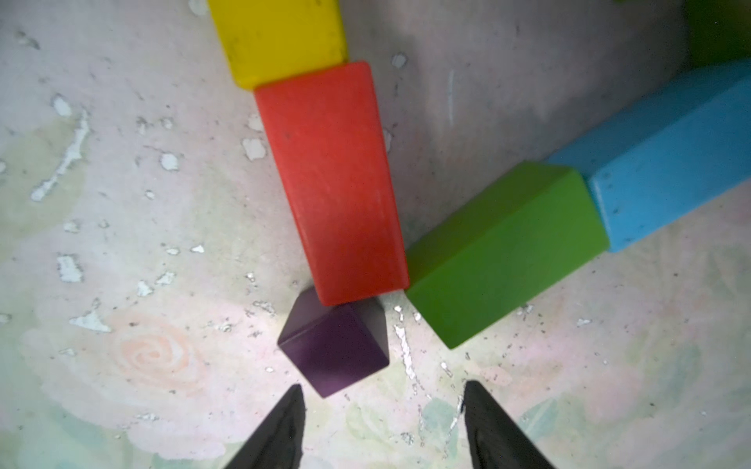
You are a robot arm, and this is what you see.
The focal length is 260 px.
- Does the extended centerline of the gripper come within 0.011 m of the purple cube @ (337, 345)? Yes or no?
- no
